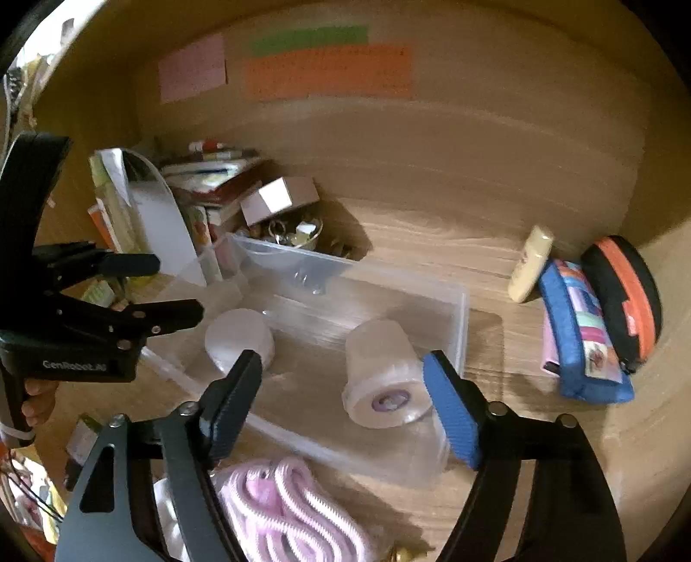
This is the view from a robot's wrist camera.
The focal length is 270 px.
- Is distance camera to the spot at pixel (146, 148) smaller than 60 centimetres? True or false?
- true
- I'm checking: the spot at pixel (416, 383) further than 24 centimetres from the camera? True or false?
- false
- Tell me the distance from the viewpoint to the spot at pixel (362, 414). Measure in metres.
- 0.177 metres
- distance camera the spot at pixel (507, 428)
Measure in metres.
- 0.062 metres
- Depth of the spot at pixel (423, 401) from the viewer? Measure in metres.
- 0.176 metres
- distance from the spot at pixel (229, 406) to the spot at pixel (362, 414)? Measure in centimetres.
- 12.5 centimetres
